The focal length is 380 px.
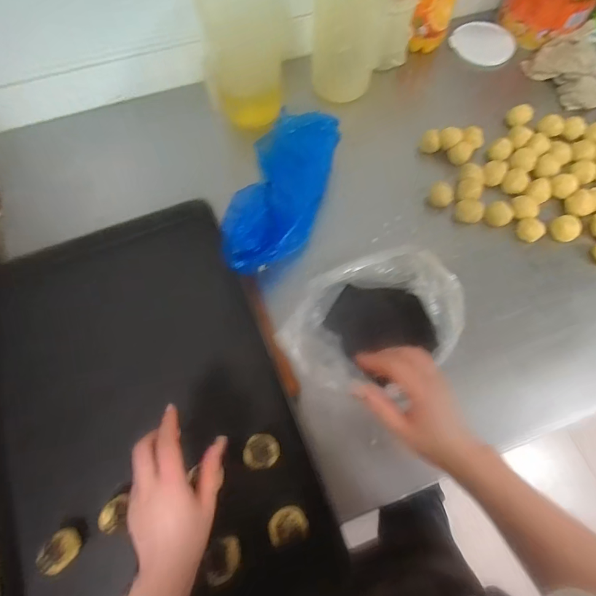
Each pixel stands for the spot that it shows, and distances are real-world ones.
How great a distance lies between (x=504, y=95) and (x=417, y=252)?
0.528 meters

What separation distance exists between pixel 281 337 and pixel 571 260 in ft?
1.670

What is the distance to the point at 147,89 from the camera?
2.634 ft

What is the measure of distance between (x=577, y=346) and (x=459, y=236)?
0.870ft

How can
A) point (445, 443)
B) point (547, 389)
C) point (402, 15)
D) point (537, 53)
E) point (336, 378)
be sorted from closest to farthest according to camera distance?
point (445, 443), point (336, 378), point (547, 389), point (402, 15), point (537, 53)

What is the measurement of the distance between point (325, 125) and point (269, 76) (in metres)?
0.133

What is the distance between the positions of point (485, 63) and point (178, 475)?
98.5 cm

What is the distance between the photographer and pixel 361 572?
444 millimetres

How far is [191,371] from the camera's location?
1.821 feet

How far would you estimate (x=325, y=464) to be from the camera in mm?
552

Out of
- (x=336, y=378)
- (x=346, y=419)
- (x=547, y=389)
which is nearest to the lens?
(x=336, y=378)

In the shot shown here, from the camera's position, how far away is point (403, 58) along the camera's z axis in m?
0.772

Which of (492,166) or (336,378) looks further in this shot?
(492,166)

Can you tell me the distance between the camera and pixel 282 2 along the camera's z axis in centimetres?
63.0

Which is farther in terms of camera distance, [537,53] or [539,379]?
[537,53]

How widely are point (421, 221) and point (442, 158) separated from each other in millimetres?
159

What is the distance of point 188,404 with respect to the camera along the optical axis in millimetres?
533

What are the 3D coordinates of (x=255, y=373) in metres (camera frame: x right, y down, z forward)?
(-0.067, 0.120, 0.595)

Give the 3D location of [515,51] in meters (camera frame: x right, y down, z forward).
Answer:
(0.471, -0.534, 0.816)

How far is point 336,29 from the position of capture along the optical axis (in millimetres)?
668

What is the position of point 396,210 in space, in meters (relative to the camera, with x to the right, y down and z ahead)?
(0.173, -0.155, 0.665)

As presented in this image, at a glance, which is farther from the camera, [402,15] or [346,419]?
[402,15]

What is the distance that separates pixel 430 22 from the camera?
2.510 feet
